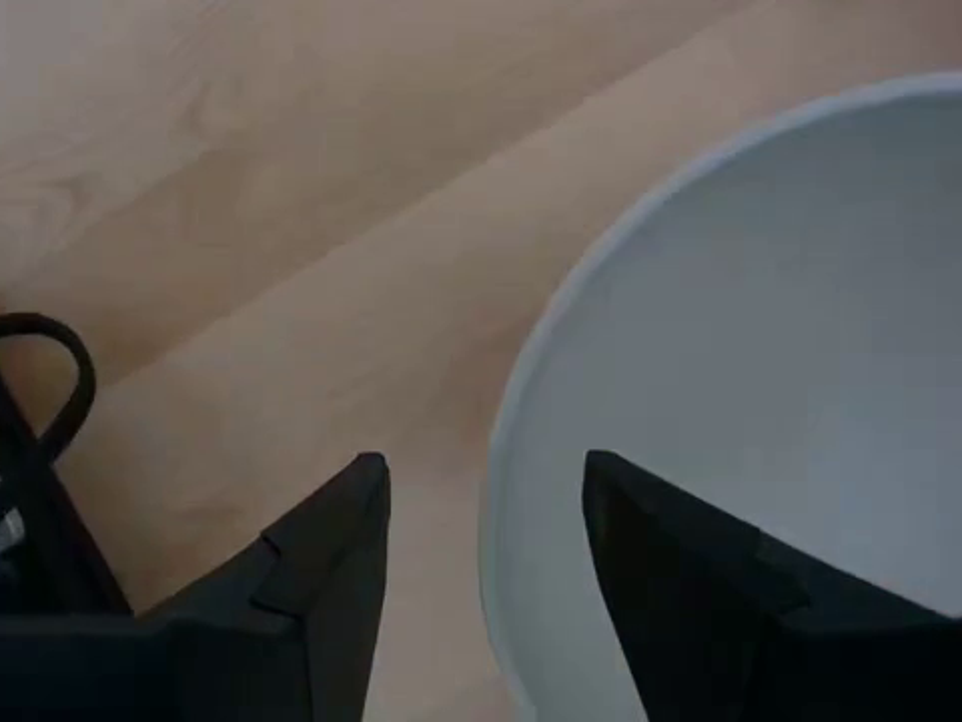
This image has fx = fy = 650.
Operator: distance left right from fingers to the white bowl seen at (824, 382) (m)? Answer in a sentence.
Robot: Measured sideways from the fingers, the position of the white bowl seen at (824, 382) is 0.092 metres to the right.
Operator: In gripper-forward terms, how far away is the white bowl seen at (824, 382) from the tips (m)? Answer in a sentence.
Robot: The fingertips would draw level with the white bowl seen at (824, 382) after a forward move of 0.059 metres.
